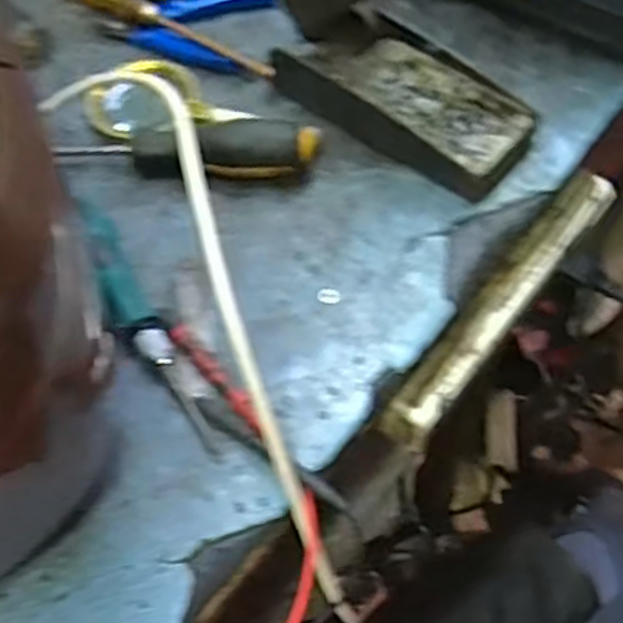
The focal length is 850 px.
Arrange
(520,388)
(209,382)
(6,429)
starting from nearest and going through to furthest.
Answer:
(6,429), (209,382), (520,388)

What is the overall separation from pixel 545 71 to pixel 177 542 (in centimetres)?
39.1

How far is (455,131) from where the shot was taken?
1.800 feet

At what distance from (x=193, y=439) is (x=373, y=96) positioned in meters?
0.249

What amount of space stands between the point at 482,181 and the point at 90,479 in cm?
29.0

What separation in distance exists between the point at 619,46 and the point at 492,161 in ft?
0.433

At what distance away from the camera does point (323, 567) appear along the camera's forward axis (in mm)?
445

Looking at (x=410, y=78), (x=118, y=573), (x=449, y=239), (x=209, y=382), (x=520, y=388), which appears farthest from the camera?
(x=520, y=388)

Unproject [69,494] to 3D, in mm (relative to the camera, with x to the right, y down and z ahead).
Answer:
(-114, 87, 394)

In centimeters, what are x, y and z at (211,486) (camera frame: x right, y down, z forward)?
(-5.2, 9.1, 43.1)

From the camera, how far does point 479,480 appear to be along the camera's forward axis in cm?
122.0

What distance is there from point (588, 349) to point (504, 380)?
0.167 meters

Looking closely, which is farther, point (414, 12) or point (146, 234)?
point (414, 12)

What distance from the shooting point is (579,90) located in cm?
57.8

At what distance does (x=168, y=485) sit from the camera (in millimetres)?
432

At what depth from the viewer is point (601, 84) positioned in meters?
0.580

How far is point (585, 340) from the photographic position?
4.542 ft

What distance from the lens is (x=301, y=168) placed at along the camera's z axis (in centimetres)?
53.9

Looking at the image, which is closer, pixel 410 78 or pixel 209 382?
pixel 209 382

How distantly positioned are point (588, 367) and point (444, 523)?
378mm

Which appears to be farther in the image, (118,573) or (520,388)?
(520,388)

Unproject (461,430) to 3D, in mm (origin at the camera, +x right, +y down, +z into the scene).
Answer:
(220, 178, 1246)

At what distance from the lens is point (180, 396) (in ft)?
1.481
